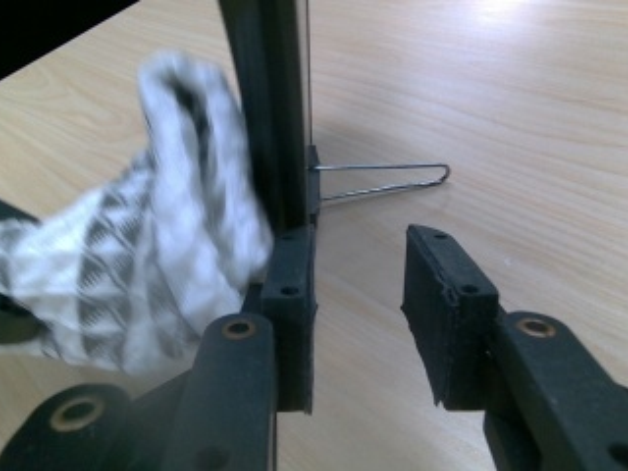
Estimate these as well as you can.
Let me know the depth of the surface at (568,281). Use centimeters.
17.9 centimeters
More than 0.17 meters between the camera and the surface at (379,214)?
Yes
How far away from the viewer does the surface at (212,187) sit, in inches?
4.1 inches
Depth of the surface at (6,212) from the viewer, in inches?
6.0 inches
